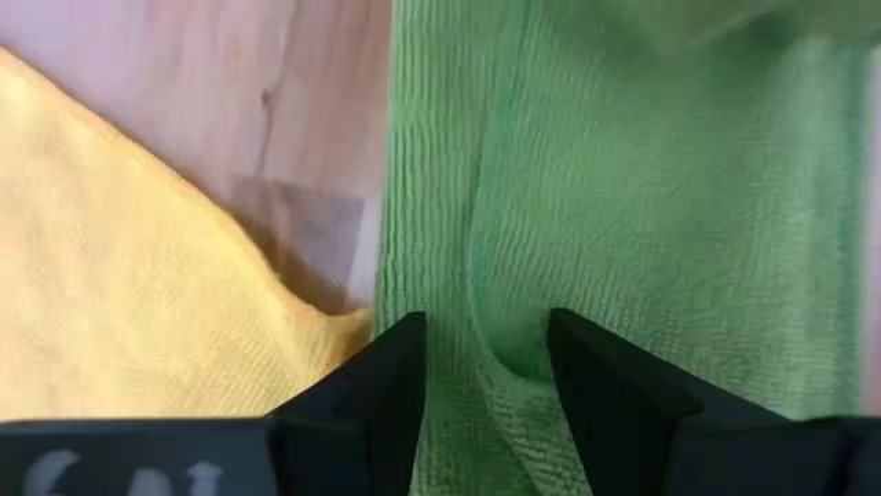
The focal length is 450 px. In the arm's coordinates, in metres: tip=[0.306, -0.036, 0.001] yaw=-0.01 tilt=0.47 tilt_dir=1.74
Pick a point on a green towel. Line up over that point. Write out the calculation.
Green towel: pixel (625, 178)
Going straight down, the gripper lands at: (485, 330)
Error right in the image ~ 0.036 m
Error up in the image ~ 0.037 m
Image right, in the arm's axes = (cos(yaw), sin(yaw)) = (cos(-0.01), sin(-0.01)) = (1.000, -0.010)
Image up, in the arm's axes = (-sin(yaw), cos(yaw)) = (0.010, 1.000)
Move = error right * image right + error up * image up = 0.036 * (1.000, -0.010) + 0.037 * (0.010, 1.000) = (0.036, 0.037) m
Goal = tip + move = (0.306, -0.036) + (0.036, 0.037) = (0.342, 0.001) m
Distance to move = sqrt(0.036**2 + 0.037**2) = 0.052 m
Lined up before moving (within 0.02 m)? 0.052 >= 0.02, so no
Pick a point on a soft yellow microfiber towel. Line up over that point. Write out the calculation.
Soft yellow microfiber towel: pixel (157, 328)
Going straight down, the gripper lands at: (485, 330)
Error right in the image ~ -0.091 m
Error up in the image ~ -0.001 m
Image right, in the arm's axes = (cos(yaw), sin(yaw)) = (cos(-0.01), sin(-0.01)) = (1.000, -0.010)
Image up, in the arm's axes = (-sin(yaw), cos(yaw)) = (0.010, 1.000)
Move = error right * image right + error up * image up = -0.091 * (1.000, -0.010) + (-0.001) * (0.010, 1.000) = (-0.091, 0.000) m
Goal = tip + move = (0.306, -0.036) + (-0.091, 0.000) = (0.215, -0.036) m
Distance to move = sqrt((-0.091)**2 + 0.000**2) = 0.091 m
Lined up before moving (within 0.02 m)? 0.091 >= 0.02, so no
